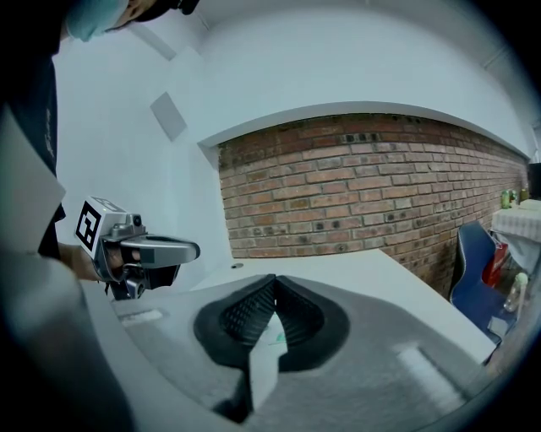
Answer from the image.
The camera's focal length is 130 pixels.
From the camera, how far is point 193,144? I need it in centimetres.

About 55.6cm.

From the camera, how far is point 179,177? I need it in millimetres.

About 543mm.

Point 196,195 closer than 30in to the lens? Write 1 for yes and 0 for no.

1

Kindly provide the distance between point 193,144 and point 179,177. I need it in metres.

About 0.189m.

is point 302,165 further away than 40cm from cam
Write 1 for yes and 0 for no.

1

